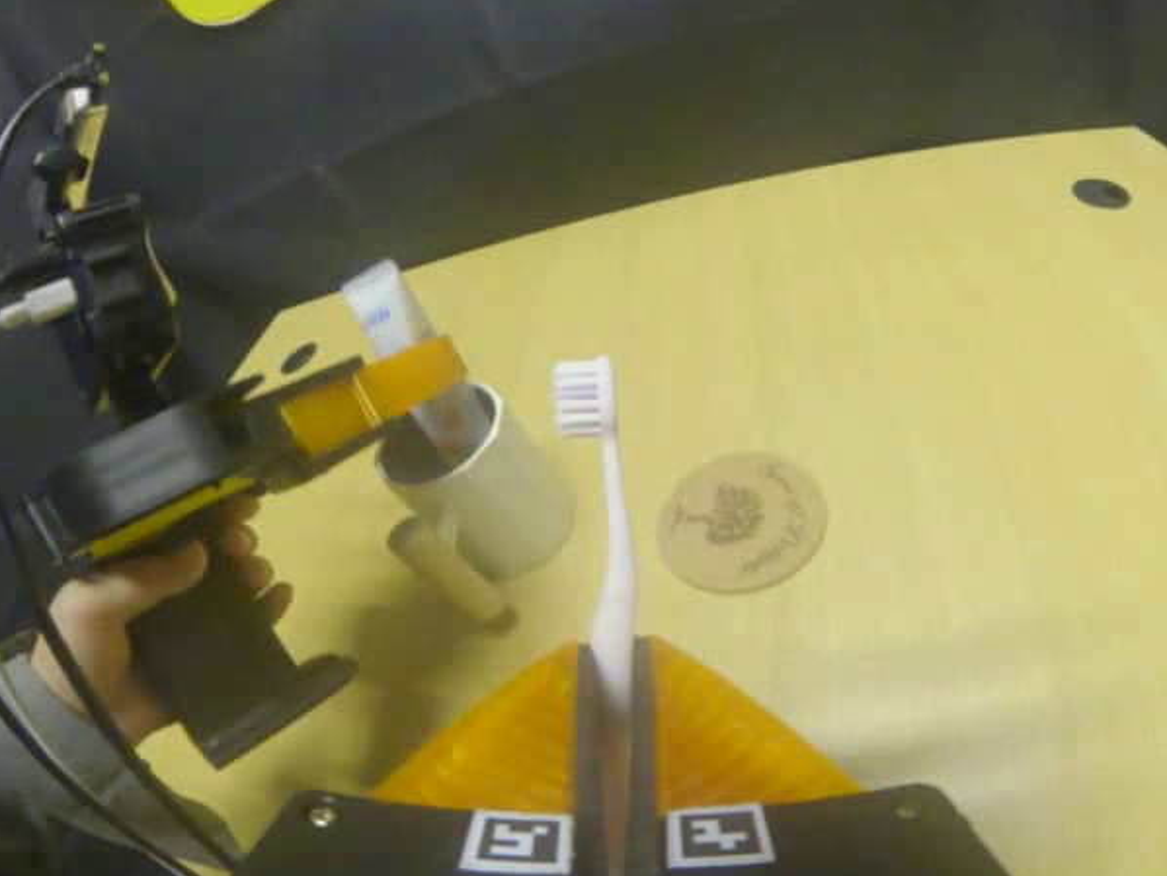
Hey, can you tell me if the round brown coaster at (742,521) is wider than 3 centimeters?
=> Yes.
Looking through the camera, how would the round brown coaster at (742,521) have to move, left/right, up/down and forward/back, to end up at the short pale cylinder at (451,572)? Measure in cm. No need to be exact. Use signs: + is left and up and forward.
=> +12, -1, -5
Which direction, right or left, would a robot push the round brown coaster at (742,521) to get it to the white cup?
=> left
